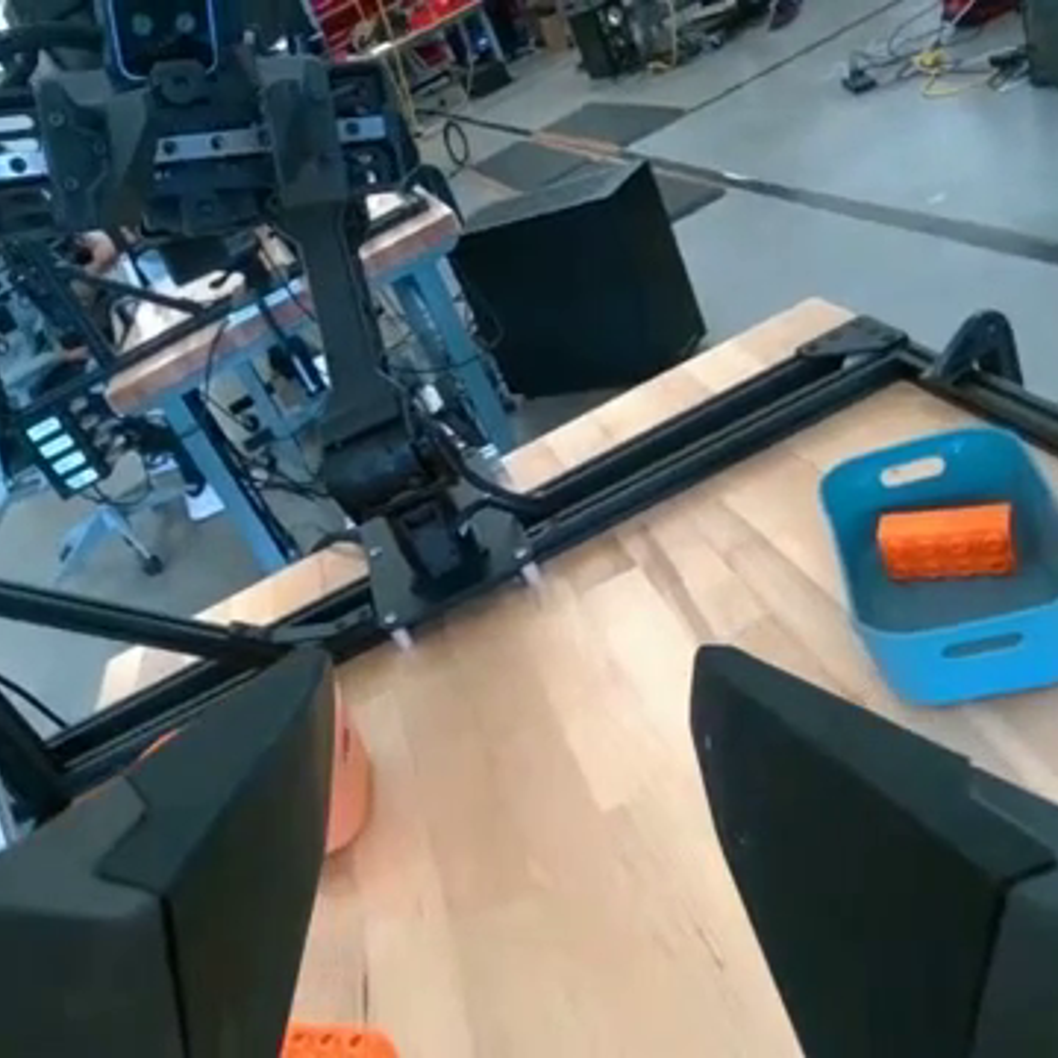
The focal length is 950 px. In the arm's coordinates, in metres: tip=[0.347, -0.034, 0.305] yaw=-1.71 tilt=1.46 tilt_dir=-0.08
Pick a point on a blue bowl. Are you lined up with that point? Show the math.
Blue bowl: at (974, 636)
Where the gripper would land if it went straight down: below the image
Offset right in the image ≈ 0.128 m
Offset up in the image ≈ 0.260 m
Image right, in the arm's axes = (cos(yaw), sin(yaw)) = (cos(-1.71), sin(-1.71)) = (-0.139, -0.990)
Image up, in the arm's axes = (-sin(yaw), cos(yaw)) = (0.990, -0.139)
Move = offset right · image right + offset up · image up = 0.128 · (-0.139, -0.990) + 0.260 · (0.990, -0.139) = (0.240, -0.163) m
New position = tip + move = (0.347, -0.034) + (0.240, -0.163) = (0.587, -0.197) m
Length of the move = √(0.240² + (-0.163)²) = 0.290 m
Lined up (within 0.02 m)? 0.290 ≥ 0.02, so no
